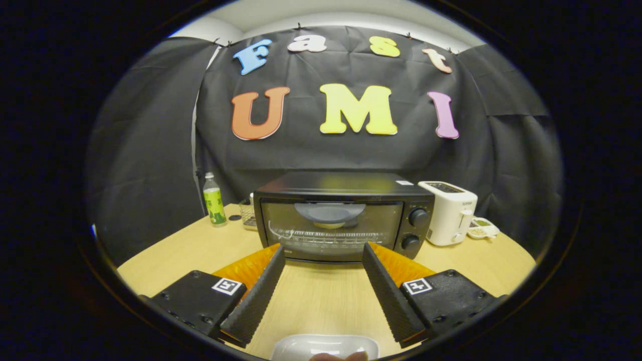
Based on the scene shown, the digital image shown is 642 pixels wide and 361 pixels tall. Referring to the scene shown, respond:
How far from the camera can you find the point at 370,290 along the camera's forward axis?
0.223 metres

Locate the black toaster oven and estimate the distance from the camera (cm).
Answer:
(343, 215), 25.8 cm

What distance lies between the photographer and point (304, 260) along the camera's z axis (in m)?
0.297

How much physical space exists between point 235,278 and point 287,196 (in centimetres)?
18.7

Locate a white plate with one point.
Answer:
[323, 346]

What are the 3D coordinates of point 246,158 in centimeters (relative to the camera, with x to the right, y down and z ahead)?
(-35.5, -12.6, 65.6)

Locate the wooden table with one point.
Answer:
(190, 250)

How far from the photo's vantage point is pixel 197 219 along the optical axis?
0.639 metres

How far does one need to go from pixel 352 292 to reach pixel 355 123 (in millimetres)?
662

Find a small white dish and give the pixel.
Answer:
(481,228)

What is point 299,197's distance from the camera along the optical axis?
254 mm

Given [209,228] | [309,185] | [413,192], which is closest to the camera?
[413,192]

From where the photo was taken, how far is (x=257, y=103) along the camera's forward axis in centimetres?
62.5

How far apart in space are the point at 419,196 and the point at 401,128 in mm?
526

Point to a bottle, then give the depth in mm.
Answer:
[213, 199], 407 mm

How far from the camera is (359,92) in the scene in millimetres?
618

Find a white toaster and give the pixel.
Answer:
(449, 213)

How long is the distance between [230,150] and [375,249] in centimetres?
76.0

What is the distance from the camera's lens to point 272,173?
66.3cm

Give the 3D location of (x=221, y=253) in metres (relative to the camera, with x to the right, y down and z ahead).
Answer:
(-0.257, 0.201, 0.297)

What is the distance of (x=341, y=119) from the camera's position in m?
0.633

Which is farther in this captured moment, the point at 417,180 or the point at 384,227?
the point at 417,180

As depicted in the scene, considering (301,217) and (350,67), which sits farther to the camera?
(350,67)
